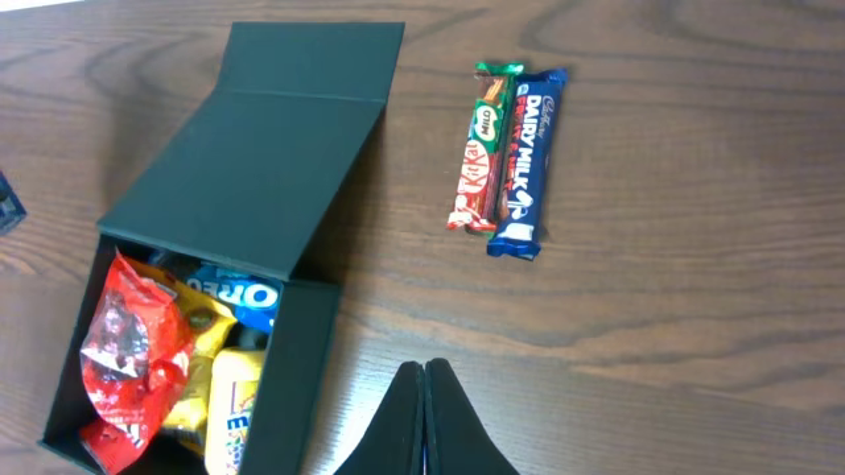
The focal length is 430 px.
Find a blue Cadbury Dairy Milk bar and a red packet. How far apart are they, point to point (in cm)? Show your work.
Blue Cadbury Dairy Milk bar: at (515, 242), depth ≈ 30.6 cm
Red packet: at (136, 345), depth ≈ 33.2 cm
Offset across the image ≈ 30.1 cm
Depth offset = 33.2 - 30.6 = 2.6 cm
Total distance = sqrt(offset across the image^2 + depth offset^2) = sqrt(30.1^2 + 2.6^2) = 30.2 cm
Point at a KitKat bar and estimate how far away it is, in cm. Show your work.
Location: (473, 211)
Edges: (471, 229), (499, 64)
Apparent size = sqrt((499 - 471)^2 + (229 - 64)^2) = 167 px
Real size ≈ 13.3 cm
Distance from the camera = focal length * real size / apparent size = 430 * 13.3 / 167 = 34.2 cm
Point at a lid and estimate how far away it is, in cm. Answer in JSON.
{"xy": [227, 202], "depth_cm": 34.3}
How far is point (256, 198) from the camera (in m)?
0.339
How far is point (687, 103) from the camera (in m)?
0.302
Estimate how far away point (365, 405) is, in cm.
34.6
